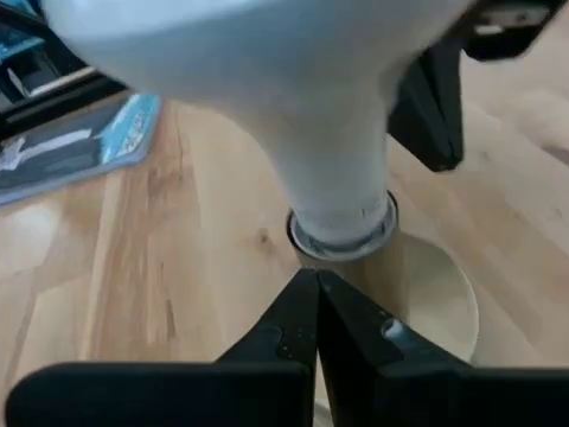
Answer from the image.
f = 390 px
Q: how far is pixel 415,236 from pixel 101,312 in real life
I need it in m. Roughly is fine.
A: 0.20
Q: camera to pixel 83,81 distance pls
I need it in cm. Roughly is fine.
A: 55
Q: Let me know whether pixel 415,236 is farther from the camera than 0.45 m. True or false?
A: false
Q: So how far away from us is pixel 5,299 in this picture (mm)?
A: 282
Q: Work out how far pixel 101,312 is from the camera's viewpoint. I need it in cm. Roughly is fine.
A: 25
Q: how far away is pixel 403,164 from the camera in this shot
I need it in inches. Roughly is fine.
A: 10
